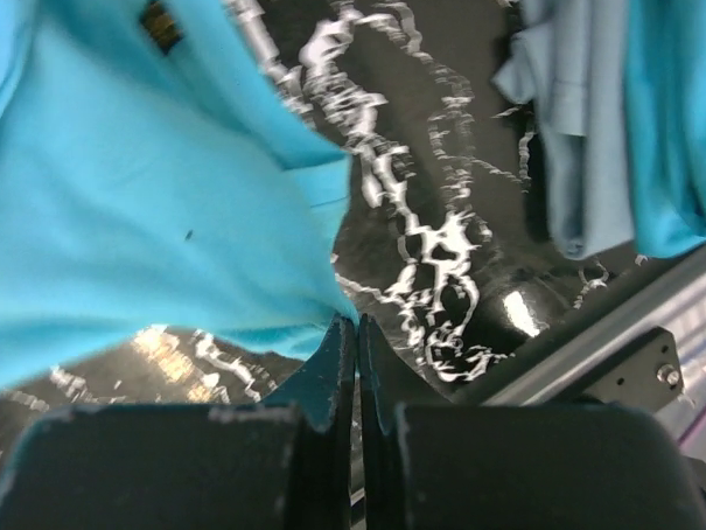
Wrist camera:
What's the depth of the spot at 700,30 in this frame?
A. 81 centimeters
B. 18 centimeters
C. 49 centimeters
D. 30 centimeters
B
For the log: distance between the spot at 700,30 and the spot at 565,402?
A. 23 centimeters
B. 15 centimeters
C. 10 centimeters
A
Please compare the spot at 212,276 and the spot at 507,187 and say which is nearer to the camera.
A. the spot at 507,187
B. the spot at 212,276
B
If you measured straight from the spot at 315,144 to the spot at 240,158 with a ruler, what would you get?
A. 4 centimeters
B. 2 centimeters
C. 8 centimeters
A
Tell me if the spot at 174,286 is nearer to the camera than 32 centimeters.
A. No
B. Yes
B
